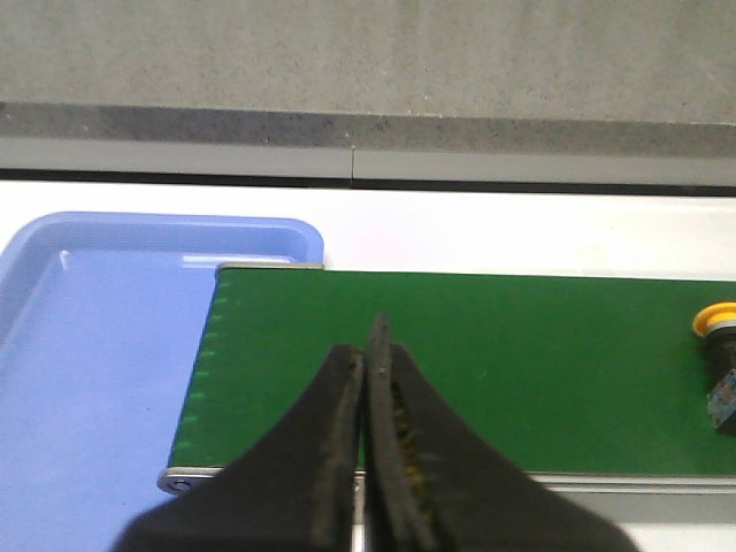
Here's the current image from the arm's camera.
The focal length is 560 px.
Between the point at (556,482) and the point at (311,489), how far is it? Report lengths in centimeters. About 29.7 cm.
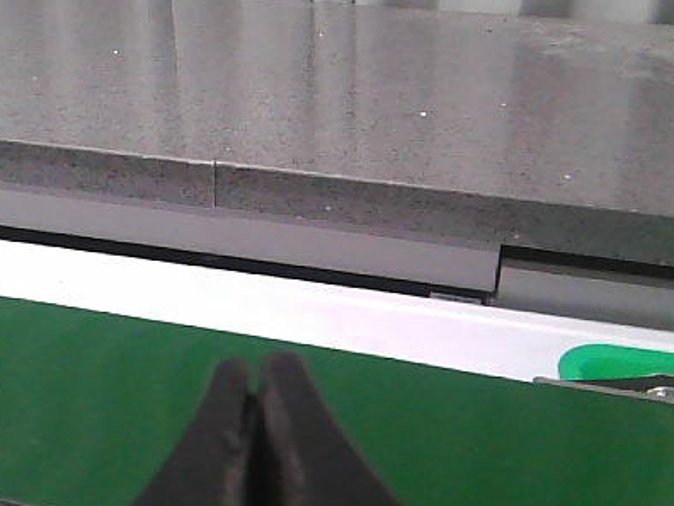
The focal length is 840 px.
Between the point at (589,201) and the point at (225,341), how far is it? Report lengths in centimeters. About 29.8 cm.
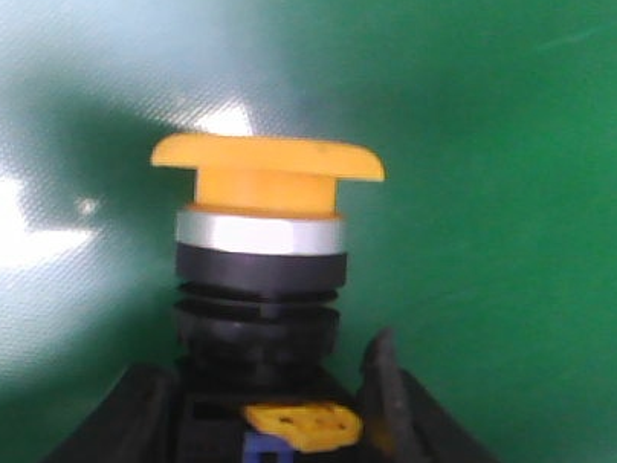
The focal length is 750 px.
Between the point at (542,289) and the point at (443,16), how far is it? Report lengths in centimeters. About 6.1 cm.
